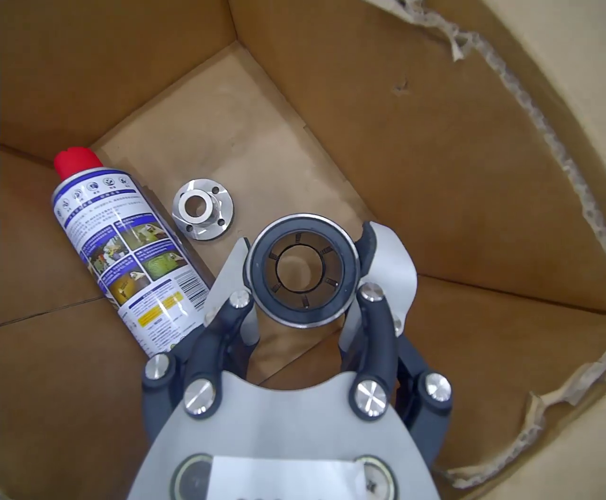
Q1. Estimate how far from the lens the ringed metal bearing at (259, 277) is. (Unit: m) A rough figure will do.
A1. 0.10 m

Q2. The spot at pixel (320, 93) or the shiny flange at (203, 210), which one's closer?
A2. the spot at pixel (320, 93)

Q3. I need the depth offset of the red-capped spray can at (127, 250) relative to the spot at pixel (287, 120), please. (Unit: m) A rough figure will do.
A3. -0.07 m

